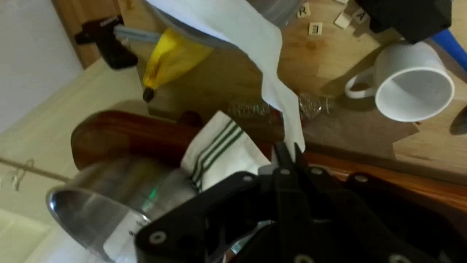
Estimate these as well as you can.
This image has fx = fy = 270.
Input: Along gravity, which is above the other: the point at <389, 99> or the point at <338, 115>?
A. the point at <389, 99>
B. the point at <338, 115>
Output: A
